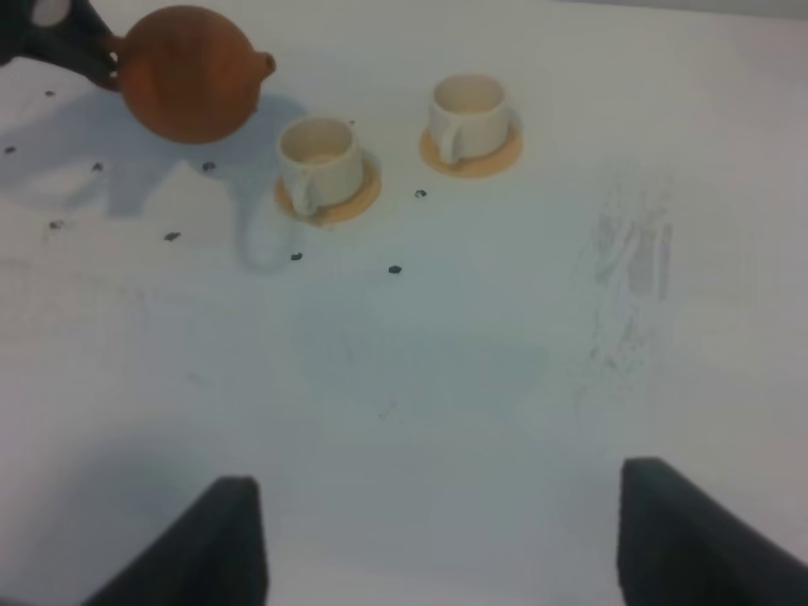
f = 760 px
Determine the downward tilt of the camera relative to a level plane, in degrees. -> around 48°
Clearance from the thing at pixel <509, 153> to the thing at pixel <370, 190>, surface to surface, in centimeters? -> around 3.5 cm
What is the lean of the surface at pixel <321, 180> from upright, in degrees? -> around 2°
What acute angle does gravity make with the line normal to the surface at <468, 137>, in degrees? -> around 87°
